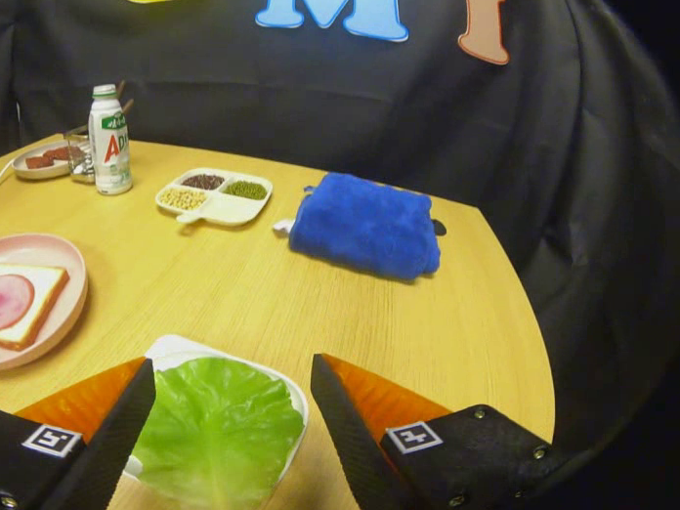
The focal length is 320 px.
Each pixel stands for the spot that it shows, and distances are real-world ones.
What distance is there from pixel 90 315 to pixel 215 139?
595mm

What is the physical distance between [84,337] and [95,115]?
356 millimetres

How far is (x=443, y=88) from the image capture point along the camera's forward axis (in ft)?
2.010

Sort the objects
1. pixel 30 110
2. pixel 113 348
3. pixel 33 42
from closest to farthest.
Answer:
pixel 113 348 < pixel 33 42 < pixel 30 110

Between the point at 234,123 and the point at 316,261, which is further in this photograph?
the point at 234,123

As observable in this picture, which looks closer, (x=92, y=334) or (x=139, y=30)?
(x=92, y=334)

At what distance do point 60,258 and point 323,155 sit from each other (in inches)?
23.44

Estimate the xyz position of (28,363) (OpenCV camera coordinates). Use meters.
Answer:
(-0.226, 0.108, 0.144)

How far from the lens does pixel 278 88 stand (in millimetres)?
592

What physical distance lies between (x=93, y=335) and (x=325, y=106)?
643 mm

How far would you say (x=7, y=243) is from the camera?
0.209 meters

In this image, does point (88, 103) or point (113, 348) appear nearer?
point (113, 348)

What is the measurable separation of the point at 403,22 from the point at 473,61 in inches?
7.32

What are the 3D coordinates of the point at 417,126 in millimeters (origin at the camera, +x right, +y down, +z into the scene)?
(198, -322, 667)

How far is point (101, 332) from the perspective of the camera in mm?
203

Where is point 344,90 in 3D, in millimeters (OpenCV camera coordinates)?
(35, -396, 605)

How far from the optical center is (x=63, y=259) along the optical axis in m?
0.238

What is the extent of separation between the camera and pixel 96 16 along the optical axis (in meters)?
0.362

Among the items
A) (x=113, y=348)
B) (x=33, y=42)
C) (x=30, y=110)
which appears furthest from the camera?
(x=30, y=110)

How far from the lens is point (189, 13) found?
0.428 metres

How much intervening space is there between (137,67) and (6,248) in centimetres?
58.5

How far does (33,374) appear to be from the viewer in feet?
0.462

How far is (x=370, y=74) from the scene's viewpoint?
587 millimetres
